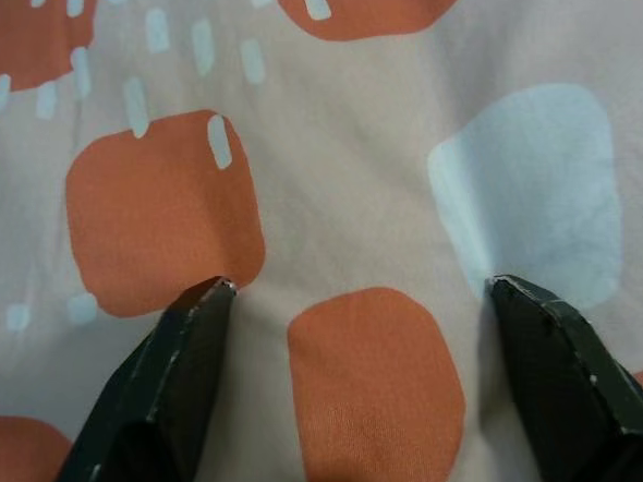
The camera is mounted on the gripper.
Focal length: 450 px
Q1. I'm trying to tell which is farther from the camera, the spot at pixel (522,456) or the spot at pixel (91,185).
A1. spot at pixel (91,185)

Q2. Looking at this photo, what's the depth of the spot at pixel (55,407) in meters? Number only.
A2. 0.102

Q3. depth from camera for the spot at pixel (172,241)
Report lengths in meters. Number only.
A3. 0.111

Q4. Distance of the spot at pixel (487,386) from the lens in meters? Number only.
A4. 0.095

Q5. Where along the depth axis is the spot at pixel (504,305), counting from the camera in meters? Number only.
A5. 0.093

